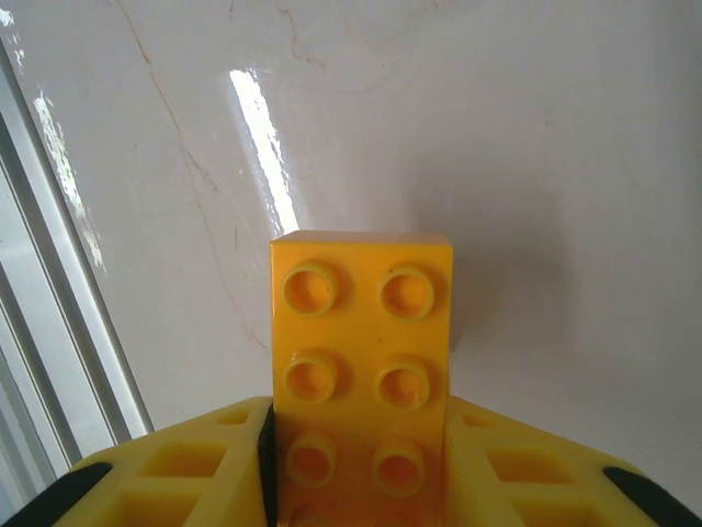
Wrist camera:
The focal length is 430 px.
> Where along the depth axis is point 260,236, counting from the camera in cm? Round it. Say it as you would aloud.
Fifteen centimetres
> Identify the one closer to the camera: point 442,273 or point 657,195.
Point 442,273
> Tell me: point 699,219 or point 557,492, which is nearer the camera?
Point 557,492
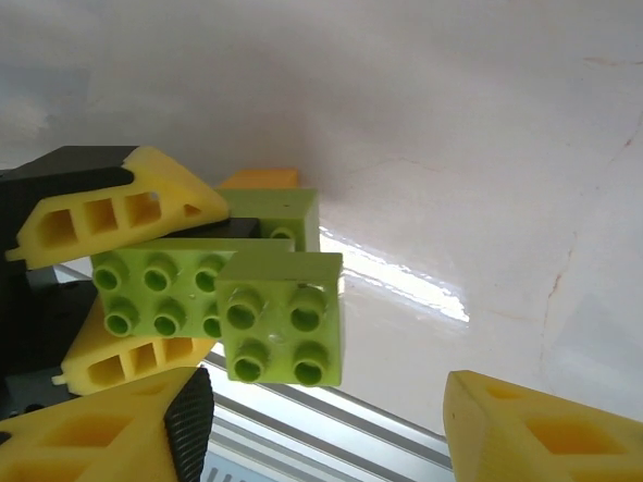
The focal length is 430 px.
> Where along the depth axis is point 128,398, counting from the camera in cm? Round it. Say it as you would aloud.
Eight centimetres
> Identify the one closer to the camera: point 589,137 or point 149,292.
Point 149,292
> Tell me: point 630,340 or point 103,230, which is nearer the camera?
Point 103,230
